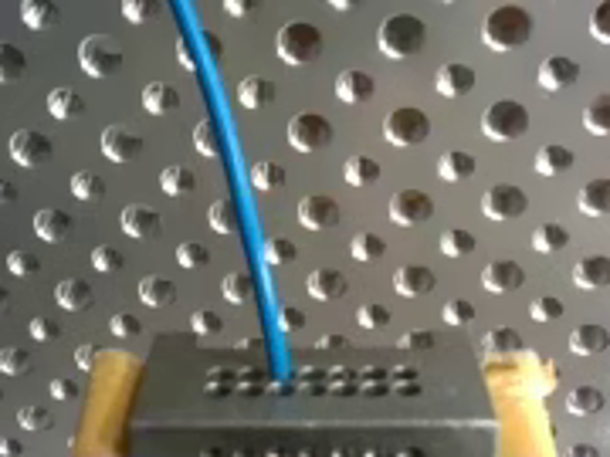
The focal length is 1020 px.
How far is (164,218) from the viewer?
0.23 metres

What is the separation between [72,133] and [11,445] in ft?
0.34

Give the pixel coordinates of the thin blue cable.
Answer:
[215,96]

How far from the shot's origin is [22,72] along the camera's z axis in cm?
20.8

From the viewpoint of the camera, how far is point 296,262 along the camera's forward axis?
0.755 ft

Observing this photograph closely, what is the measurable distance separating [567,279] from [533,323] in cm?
1.4

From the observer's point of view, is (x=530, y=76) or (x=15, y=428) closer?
(x=530, y=76)

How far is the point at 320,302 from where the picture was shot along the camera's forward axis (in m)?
0.24

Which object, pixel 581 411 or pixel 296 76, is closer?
pixel 296 76

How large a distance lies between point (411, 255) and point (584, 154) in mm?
43

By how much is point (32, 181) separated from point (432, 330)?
9.7 cm

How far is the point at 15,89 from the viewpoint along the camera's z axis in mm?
210

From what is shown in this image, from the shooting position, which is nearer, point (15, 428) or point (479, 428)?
point (479, 428)

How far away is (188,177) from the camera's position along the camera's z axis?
224mm

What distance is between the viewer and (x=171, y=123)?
0.697 ft

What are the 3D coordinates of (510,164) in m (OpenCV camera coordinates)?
(0.043, -0.013, 0.214)

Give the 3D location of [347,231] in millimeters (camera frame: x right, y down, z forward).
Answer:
(9, 1, 225)

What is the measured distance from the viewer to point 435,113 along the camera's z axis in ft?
0.68
